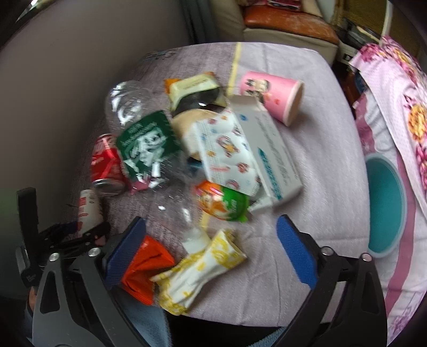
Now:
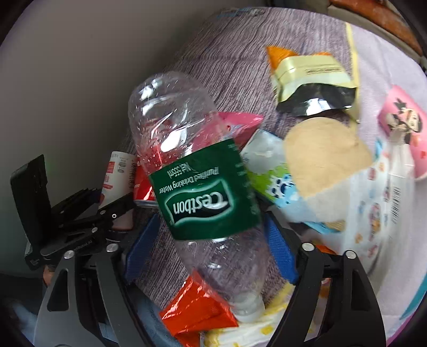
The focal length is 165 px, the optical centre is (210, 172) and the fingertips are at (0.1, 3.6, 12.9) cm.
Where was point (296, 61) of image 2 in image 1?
[178, 84]
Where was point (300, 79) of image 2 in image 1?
[181, 95]
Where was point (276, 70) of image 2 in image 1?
[169, 94]
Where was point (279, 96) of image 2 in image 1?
[171, 109]
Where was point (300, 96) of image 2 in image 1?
[184, 104]
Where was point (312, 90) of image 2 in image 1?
[190, 98]
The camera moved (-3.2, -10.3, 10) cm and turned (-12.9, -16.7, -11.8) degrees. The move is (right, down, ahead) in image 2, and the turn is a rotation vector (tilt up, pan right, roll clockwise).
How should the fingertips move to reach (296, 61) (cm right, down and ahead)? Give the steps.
Match in image 1: (178, 84)
Lens distortion: too large to triangulate
Depth ≈ 11.2 cm
Right of the camera ≈ 7.9 cm
Down from the camera ≈ -10.3 cm
Offset = (right, down, depth) − fingertips = (7.9, -10.3, 11.2) − (0.1, 3.6, 12.9) = (7.8, -13.9, -1.7) cm
Between the fingers? no
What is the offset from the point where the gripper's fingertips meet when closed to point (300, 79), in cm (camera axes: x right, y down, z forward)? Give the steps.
Match in image 1: (181, 95)
Lens distortion: too large to triangulate
Depth ≈ 11.1 cm
Right of the camera ≈ 7.8 cm
Down from the camera ≈ -8.0 cm
Offset = (right, down, depth) − fingertips = (7.8, -8.0, 11.1) − (0.1, 3.6, 12.9) = (7.7, -11.6, -1.8) cm
Between the fingers? no
